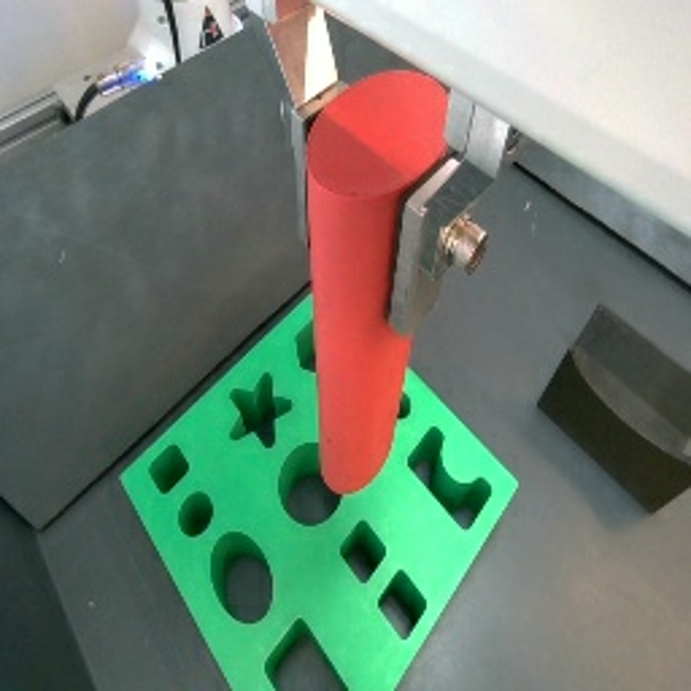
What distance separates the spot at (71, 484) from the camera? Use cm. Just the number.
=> 37.9
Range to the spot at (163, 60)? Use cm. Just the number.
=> 77.0
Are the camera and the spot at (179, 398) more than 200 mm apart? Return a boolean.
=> True
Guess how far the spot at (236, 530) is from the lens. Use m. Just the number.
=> 0.324
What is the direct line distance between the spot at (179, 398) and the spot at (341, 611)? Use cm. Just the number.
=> 22.9
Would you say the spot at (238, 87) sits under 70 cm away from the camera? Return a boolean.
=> True
